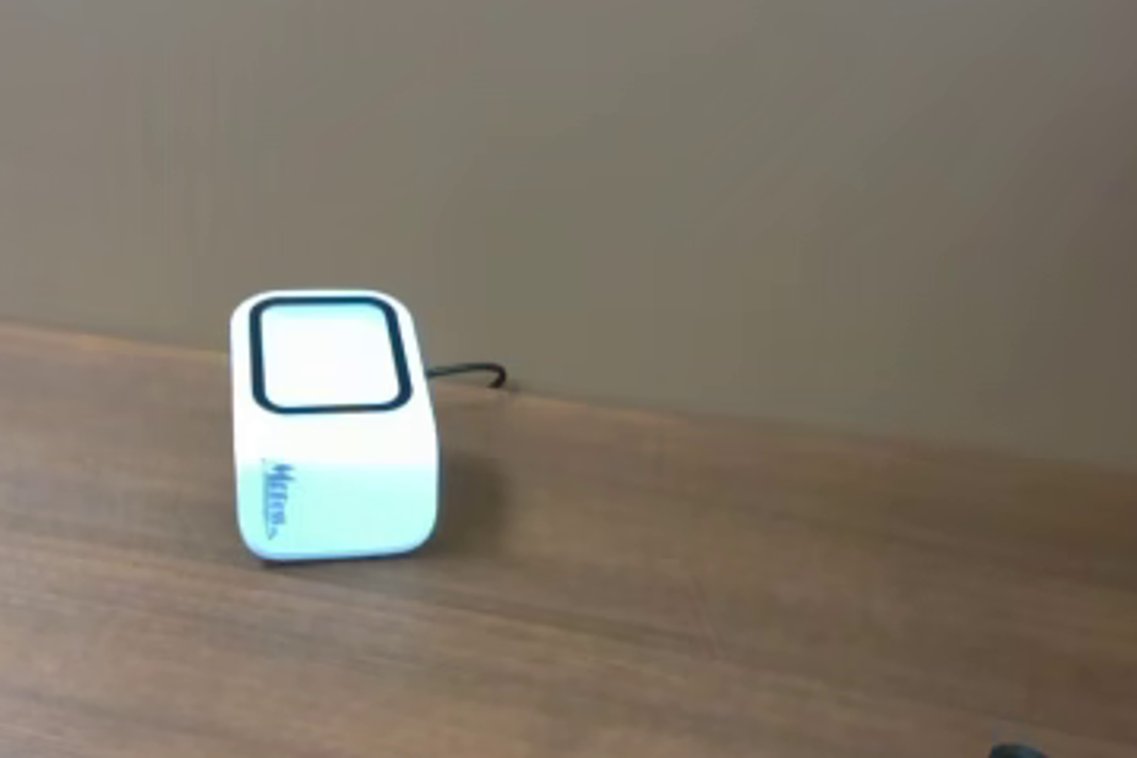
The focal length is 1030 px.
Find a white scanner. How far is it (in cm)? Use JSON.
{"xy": [336, 424], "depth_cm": 44.8}
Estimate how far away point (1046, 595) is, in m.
0.468
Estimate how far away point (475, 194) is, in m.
0.601
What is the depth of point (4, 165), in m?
0.658
